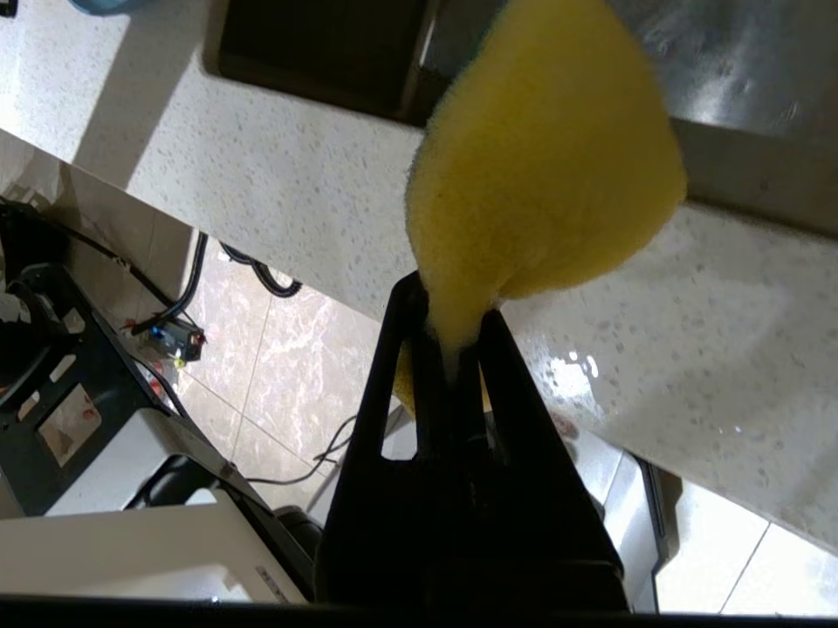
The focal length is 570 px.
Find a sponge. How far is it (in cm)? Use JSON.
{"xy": [548, 180], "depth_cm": 11.5}
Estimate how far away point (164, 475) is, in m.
0.437
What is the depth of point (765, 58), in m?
0.371
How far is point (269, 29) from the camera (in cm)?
42.9
